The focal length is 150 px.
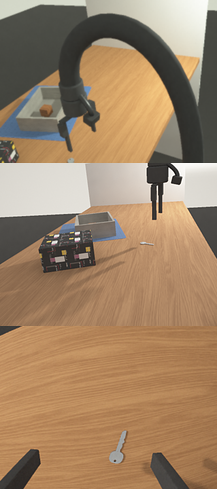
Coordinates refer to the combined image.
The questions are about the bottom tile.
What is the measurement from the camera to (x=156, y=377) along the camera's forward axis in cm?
19.8

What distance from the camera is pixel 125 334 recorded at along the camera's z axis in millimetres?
187

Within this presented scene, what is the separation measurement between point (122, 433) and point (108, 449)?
0.032 meters

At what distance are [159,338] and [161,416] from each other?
0.357 ft

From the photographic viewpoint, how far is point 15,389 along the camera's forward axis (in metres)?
0.193

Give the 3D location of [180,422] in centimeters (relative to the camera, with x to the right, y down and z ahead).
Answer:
(10.7, 2.1, 21.1)

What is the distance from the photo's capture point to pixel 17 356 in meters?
0.185

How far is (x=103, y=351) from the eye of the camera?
19.0cm

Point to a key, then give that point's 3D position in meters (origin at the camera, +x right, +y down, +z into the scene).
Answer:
(117, 452), at (0.013, 0.063, 0.212)

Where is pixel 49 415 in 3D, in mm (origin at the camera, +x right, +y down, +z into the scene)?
(-81, 11, 202)

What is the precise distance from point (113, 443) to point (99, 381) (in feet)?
0.290

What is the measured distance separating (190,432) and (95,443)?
14.8 centimetres

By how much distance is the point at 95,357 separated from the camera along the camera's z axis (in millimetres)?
191

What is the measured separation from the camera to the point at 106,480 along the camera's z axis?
0.224 meters

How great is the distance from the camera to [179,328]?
186 mm
